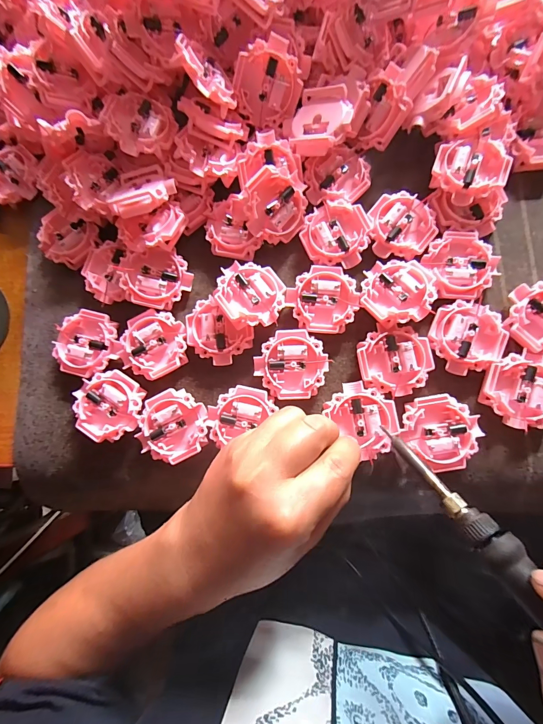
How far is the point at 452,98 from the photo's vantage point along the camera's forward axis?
245mm

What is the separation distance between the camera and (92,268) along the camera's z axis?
273mm

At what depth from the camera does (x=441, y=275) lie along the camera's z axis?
0.248 m

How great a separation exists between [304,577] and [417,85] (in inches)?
17.23

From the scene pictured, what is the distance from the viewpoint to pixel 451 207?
253 mm

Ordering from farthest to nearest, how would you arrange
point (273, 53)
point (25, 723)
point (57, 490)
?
point (57, 490) > point (273, 53) > point (25, 723)

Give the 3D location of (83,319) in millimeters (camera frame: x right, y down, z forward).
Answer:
(-154, -34, 267)

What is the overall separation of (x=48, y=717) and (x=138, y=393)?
0.206m

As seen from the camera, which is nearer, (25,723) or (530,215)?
(25,723)

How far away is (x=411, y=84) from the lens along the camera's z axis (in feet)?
0.826

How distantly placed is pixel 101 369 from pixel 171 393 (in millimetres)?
62

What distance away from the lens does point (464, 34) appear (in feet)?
0.810

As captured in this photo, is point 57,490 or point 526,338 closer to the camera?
point 526,338

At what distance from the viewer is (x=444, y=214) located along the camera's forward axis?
25.6 centimetres

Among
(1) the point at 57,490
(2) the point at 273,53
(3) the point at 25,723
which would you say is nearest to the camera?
(3) the point at 25,723

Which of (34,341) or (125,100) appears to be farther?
(34,341)

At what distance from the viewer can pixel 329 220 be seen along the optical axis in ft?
0.847

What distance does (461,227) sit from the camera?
0.253 m

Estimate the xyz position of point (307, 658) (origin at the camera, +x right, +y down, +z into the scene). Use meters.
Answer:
(0.026, 0.219, 0.240)

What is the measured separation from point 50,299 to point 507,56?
1.390 feet

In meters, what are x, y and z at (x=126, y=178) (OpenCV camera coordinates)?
(-0.120, -0.152, 0.269)

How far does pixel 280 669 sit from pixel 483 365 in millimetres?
261

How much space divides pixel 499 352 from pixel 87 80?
0.377 m
